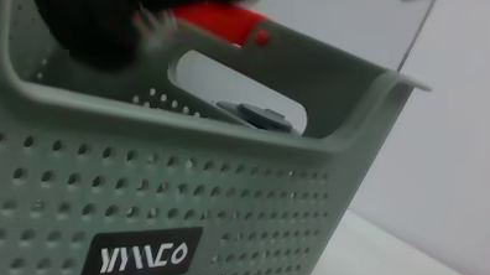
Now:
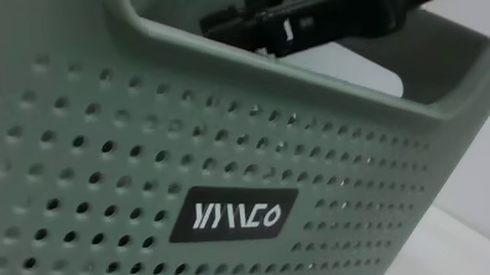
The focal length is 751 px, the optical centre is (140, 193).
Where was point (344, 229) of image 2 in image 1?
[253, 259]
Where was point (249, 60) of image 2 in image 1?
[136, 114]
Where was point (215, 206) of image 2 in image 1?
[121, 249]
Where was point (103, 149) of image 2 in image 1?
[3, 206]
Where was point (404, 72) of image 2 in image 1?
[307, 103]
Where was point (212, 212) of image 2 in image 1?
[118, 256]
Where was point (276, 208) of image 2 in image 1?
[182, 246]
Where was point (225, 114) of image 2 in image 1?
[122, 164]
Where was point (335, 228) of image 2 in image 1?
[244, 259]
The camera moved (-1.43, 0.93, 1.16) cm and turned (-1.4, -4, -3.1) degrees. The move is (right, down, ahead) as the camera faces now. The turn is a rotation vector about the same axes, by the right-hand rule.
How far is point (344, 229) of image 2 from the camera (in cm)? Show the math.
Match in image 1: (253, 259)
Lens distortion: small
Without the rotation = (253, 259) rotated by (1.4, 4, 3.1) degrees = (304, 249)
Disparity in x = 304 − 344 = -40 px
Pixels from centre = 304 − 140 = 164 px
Depth = (focal length × move right − pixels from centre × move ahead) ÷ disparity = (751 × (-1.43) − 164 × 1.16) ÷ (-40) = (-1073.93 − 190.24) ÷ (-40) = -1264.17 ÷ (-40) = 31.6 cm
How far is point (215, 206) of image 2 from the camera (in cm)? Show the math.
Match in image 1: (121, 249)
Lens distortion: small
Without the rotation = (121, 249) rotated by (1.4, 4, 3.1) degrees = (171, 231)
Disparity in x = 171 − 215 = -44 px
Pixels from centre = 171 − 140 = 31 px
Depth = (focal length × move right − pixels from centre × move ahead) ÷ disparity = (751 × (-1.43) − 31 × 1.16) ÷ (-44) = (-1073.93 − 35.96) ÷ (-44) = -1109.89 ÷ (-44) = 25.2 cm
